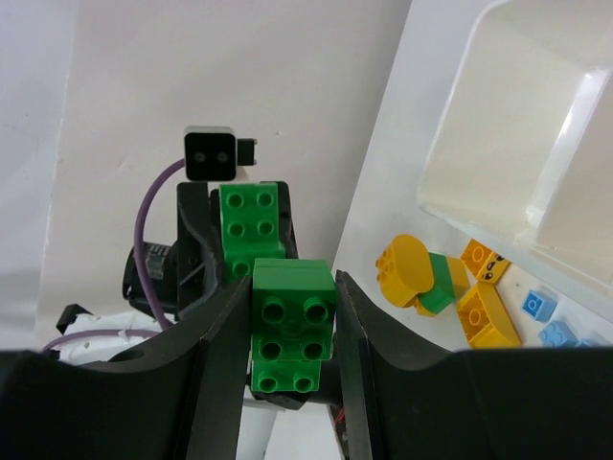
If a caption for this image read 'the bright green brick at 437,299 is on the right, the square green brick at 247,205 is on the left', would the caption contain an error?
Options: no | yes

no

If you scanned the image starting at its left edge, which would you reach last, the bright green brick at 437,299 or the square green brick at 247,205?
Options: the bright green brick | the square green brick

the bright green brick

